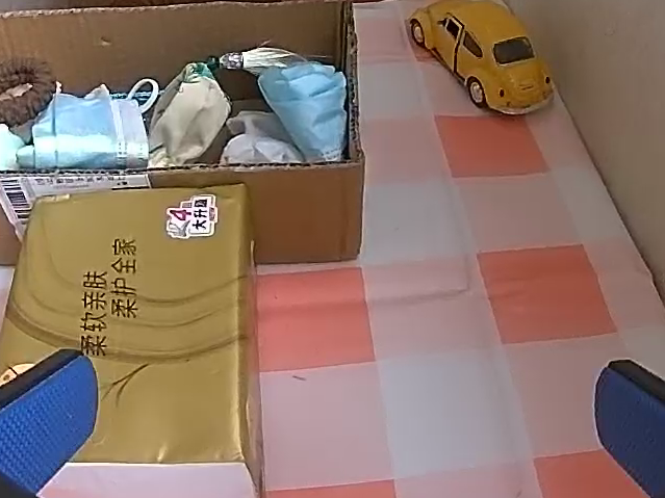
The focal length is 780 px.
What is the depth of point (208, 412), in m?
0.240
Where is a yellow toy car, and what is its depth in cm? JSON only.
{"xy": [484, 53], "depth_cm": 44.8}
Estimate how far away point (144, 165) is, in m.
0.330
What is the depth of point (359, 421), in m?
0.303
